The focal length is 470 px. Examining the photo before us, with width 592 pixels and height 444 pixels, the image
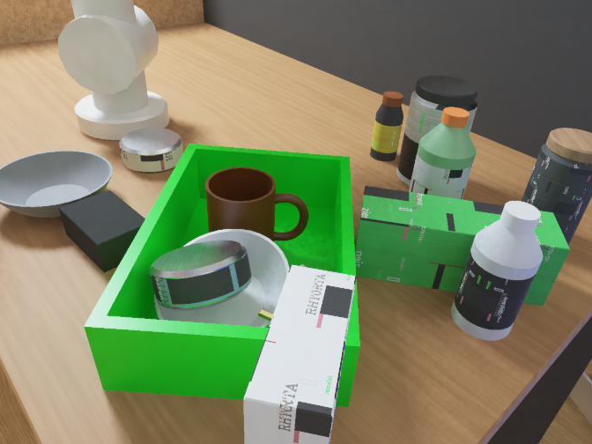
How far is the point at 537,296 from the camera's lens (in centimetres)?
48.6

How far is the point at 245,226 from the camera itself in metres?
0.48

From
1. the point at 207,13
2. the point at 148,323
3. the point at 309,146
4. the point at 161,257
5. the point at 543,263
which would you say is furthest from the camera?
the point at 207,13

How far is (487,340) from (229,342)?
0.26 meters

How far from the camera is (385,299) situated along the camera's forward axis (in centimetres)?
49.0

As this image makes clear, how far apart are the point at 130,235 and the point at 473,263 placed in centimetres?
34.7

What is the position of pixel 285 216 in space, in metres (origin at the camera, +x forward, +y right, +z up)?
(0.601, -0.013, 0.007)

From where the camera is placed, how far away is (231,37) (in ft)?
4.21

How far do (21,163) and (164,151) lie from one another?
173mm

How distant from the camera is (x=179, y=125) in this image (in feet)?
2.66

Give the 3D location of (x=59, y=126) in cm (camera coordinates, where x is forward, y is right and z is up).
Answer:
(78.3, -38.1, 15.4)

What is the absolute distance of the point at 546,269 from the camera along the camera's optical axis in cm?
46.5

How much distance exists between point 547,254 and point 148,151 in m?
0.51

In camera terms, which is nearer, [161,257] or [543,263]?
[161,257]

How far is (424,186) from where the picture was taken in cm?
57.7

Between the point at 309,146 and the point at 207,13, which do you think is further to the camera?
the point at 207,13

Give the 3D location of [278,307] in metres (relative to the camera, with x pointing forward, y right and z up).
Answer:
(0.240, -0.009, -0.043)

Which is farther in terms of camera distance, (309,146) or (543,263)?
(309,146)

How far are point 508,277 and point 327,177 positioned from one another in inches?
10.29

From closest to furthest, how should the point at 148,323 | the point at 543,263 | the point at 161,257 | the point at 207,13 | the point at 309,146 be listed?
the point at 148,323
the point at 161,257
the point at 543,263
the point at 309,146
the point at 207,13

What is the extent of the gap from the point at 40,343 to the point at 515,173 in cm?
67.7

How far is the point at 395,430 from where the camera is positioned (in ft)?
1.22

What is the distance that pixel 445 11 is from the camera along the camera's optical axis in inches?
32.12
